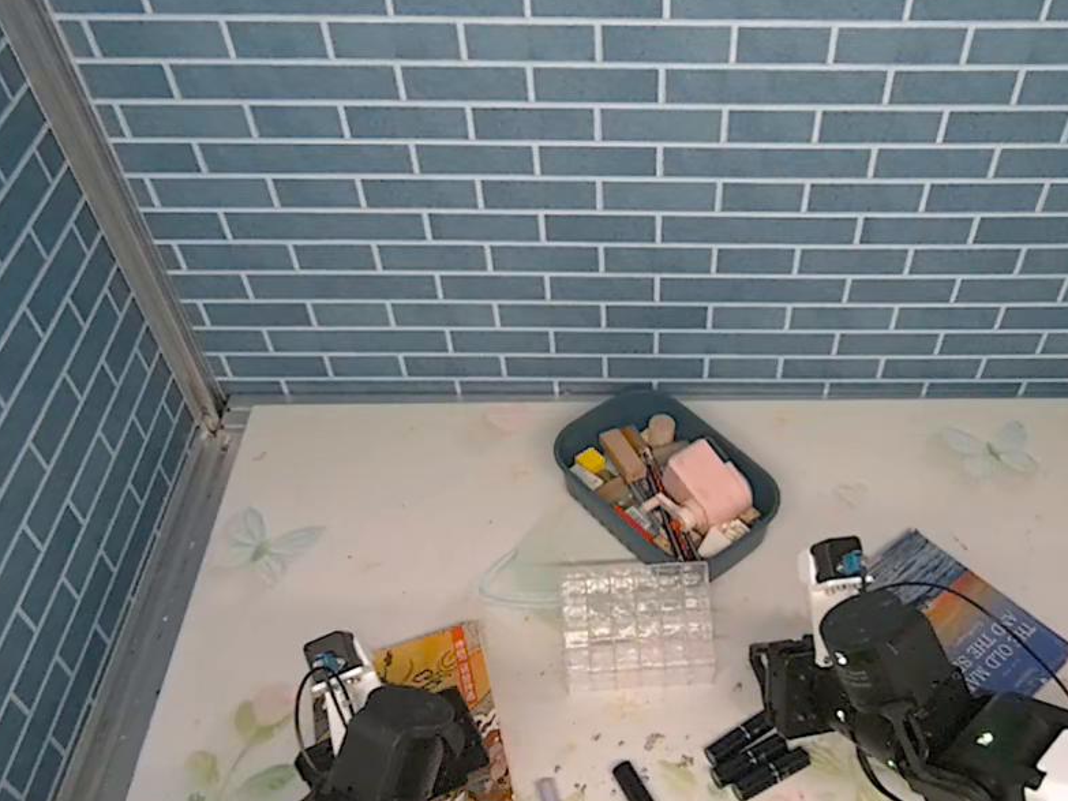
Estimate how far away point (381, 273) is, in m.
1.13
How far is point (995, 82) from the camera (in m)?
0.96
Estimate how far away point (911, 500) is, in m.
1.16
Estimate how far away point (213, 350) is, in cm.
120.8
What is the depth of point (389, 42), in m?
0.92
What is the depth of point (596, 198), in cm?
105.4
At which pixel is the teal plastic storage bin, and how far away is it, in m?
(654, 471), 1.118 m
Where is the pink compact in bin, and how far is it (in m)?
(697, 476), 1.068 m
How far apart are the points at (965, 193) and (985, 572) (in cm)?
40.0
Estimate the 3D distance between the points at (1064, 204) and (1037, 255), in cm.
6.7
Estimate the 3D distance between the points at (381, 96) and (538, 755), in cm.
64.6
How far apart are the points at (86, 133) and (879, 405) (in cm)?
91.3
